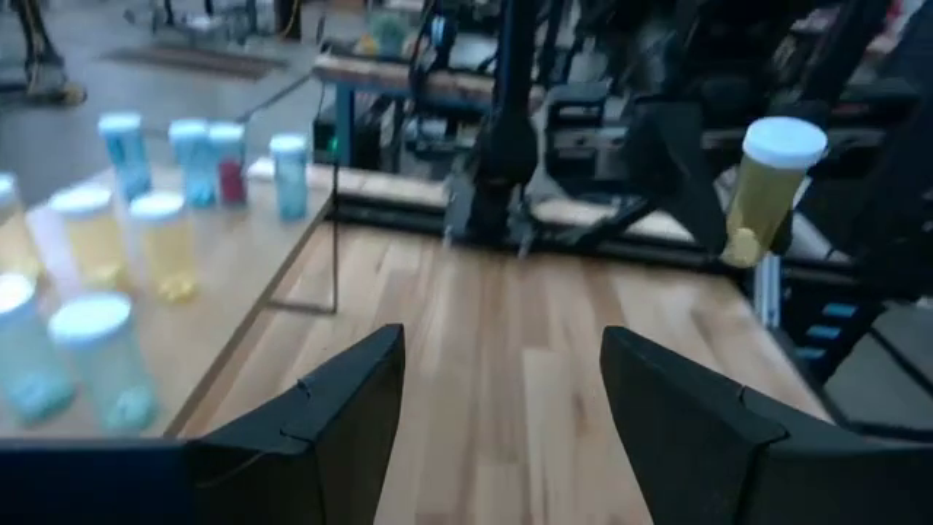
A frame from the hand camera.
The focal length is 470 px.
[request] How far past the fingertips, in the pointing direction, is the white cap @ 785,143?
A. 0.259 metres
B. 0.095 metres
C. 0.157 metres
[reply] B
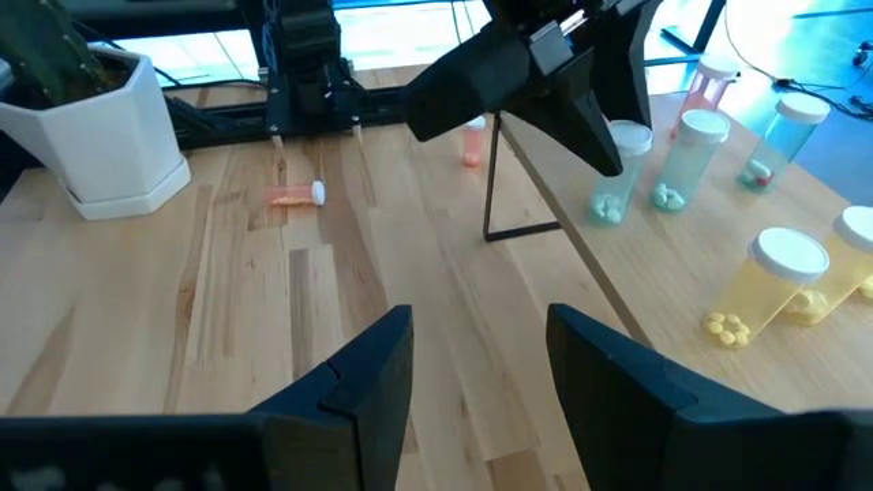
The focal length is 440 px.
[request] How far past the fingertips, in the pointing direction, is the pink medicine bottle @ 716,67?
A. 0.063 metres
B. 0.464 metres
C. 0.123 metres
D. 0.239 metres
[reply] D
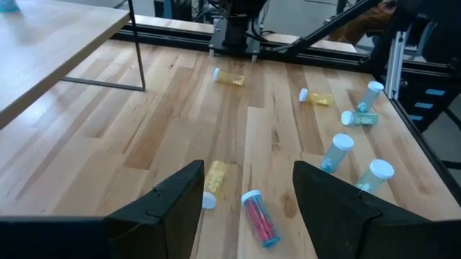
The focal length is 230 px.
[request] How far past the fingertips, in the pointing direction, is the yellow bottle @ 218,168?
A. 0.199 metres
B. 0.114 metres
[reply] A
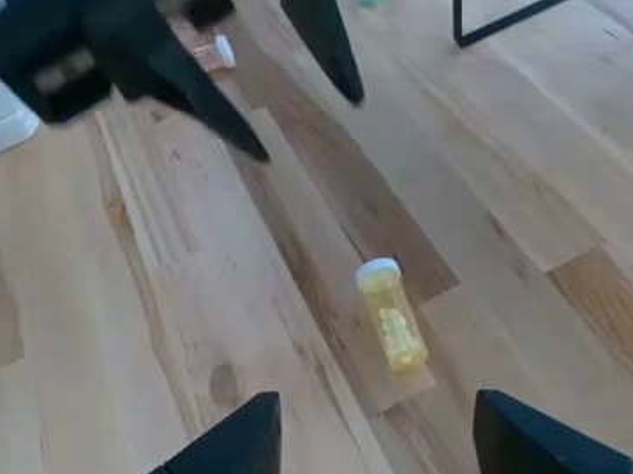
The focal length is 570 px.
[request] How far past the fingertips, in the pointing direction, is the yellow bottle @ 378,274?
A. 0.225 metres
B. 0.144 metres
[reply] A
